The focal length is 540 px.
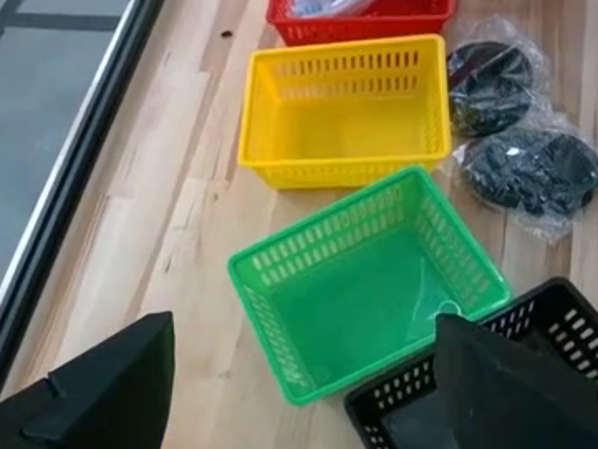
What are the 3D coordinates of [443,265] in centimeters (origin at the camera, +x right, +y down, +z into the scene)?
(10.2, 3.0, 39.2)

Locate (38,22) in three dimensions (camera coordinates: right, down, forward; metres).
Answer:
(-0.944, -0.733, 1.910)

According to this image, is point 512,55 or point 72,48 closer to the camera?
point 512,55

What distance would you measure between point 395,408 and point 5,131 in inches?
68.22

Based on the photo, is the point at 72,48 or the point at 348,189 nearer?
the point at 348,189

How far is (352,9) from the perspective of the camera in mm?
475

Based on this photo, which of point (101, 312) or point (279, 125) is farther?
point (279, 125)

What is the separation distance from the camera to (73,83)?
173.4cm

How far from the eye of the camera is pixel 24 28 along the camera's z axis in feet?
6.25

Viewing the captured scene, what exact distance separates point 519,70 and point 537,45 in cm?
4.5

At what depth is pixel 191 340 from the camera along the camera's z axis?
40.4cm

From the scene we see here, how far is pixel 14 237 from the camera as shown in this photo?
149.3cm

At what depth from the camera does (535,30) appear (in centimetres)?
48.5

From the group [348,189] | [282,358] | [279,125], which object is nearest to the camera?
[282,358]

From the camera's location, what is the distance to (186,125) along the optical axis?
499 millimetres

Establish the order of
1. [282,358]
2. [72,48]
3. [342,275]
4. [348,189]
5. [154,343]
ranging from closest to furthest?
[154,343] → [282,358] → [342,275] → [348,189] → [72,48]

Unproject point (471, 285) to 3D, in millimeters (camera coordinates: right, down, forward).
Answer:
(114, 41, 365)

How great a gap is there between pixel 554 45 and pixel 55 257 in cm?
46.3

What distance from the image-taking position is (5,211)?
5.066ft

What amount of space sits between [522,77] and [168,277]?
327 mm

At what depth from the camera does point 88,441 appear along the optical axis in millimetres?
64

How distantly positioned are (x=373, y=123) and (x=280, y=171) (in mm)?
106

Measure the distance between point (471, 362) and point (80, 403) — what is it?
63mm
